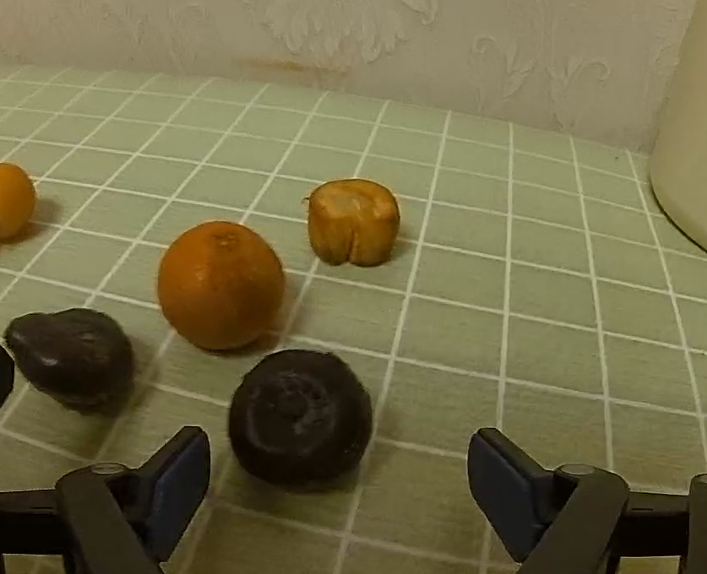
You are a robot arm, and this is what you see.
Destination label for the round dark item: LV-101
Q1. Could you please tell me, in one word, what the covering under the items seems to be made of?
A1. Fabric

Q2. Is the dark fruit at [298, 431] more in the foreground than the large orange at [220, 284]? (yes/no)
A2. Yes

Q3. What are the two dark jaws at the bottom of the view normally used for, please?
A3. Gripping and picking up objects

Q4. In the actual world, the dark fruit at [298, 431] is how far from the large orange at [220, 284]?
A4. About 5.7 cm

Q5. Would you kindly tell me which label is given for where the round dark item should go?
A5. The round dark item should go to LV-101.

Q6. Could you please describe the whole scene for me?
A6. Several fruit-like items, some orange and some very dark, are spread out on a pale green surface with a grid of white lines. Two dark gripper jaws reach in from the bottom of the view. Behind the surface is a pale wall with a raised leafy pattern, and part of a cream-coloured object shows at the right edge.

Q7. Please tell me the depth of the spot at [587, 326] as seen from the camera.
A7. About 23.6 cm

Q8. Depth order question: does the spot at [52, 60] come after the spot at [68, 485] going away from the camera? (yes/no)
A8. Yes

